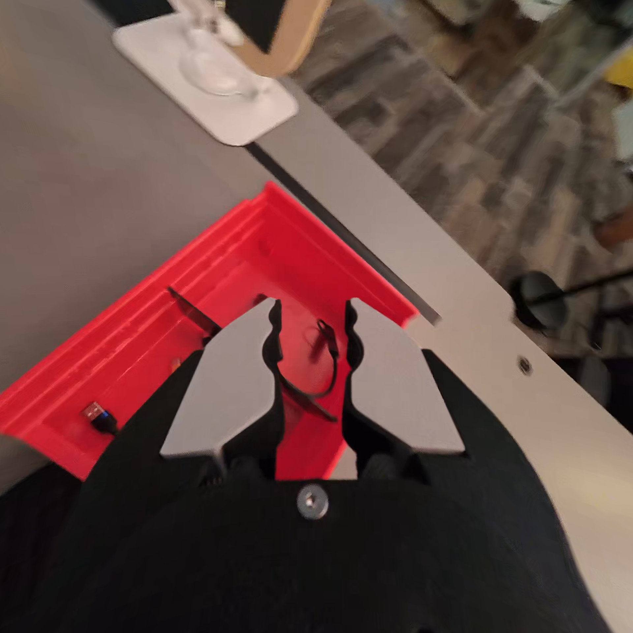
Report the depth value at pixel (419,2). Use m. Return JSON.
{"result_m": 2.23}
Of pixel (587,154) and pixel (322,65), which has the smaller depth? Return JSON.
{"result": "pixel (322,65)"}
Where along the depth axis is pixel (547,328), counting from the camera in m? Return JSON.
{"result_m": 1.52}
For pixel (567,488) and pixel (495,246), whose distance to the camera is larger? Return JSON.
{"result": "pixel (495,246)"}
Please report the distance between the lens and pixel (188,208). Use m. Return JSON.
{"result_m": 0.34}
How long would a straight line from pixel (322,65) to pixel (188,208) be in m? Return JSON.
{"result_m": 1.89}
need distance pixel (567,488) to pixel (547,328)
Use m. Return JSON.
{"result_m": 1.40}
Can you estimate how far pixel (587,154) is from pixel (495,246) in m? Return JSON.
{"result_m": 1.97}
